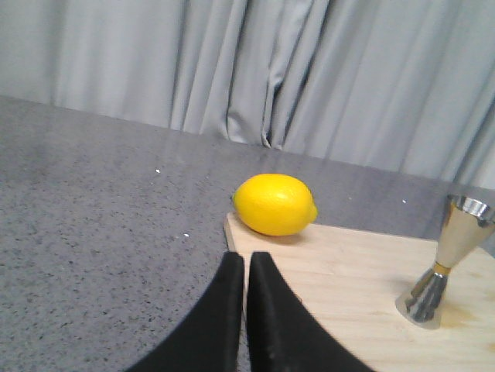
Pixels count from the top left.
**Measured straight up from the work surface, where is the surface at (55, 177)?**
0.0 cm

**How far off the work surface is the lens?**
22.3 cm

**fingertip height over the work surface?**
15.2 cm

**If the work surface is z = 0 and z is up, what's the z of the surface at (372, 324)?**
1.8 cm

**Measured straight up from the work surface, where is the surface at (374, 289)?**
1.8 cm

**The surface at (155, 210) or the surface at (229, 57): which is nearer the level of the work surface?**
the surface at (155, 210)

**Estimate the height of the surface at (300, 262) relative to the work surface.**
1.9 cm

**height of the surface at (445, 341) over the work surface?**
1.8 cm

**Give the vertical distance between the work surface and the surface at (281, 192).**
7.6 cm

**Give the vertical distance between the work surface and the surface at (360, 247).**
1.8 cm

